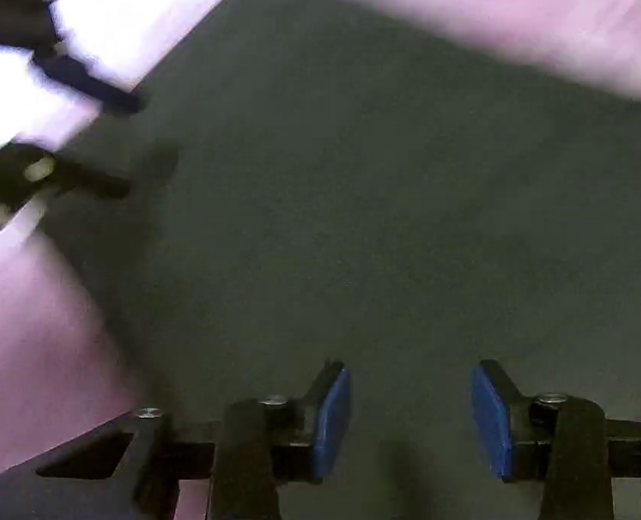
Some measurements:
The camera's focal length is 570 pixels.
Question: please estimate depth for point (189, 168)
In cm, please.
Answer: About 29.6 cm

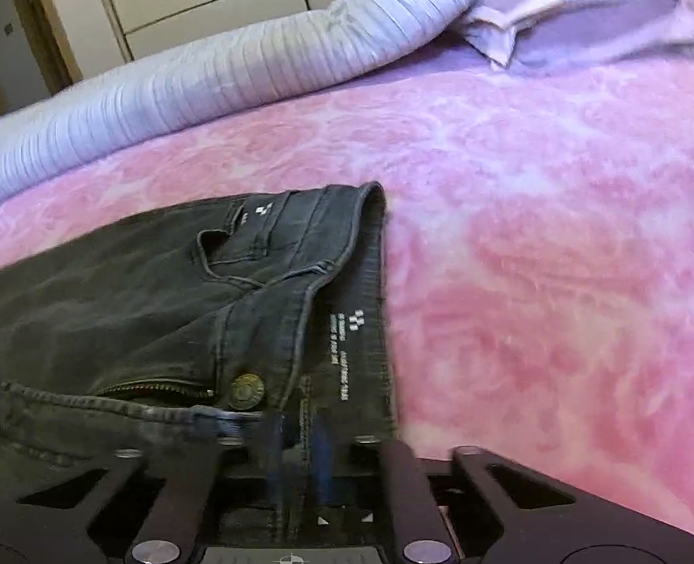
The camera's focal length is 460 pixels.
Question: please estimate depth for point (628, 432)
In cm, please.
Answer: About 14.0 cm

